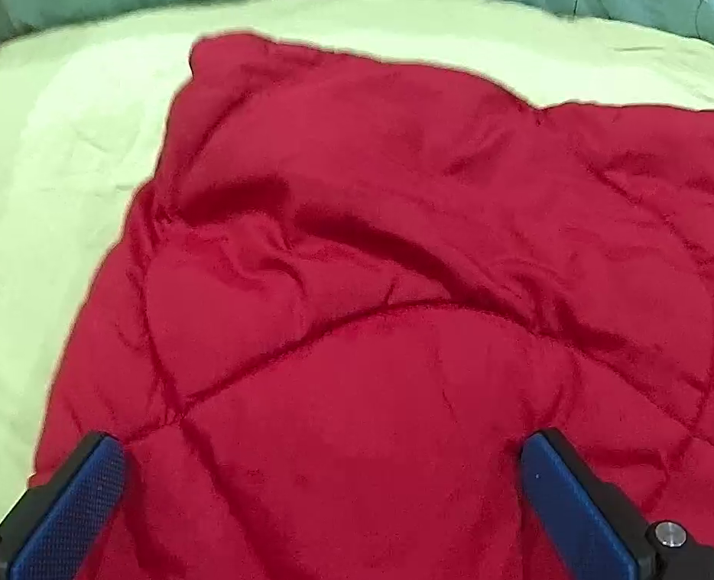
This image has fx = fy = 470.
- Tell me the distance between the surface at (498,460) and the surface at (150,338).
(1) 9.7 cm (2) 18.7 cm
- 1
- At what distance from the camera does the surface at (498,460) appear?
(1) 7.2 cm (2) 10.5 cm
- 2
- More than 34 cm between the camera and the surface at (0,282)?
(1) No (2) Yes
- 1
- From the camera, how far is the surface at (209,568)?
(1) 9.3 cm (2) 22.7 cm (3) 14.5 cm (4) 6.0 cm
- 1
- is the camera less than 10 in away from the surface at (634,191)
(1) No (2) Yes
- 2
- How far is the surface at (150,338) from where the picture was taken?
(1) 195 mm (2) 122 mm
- 2
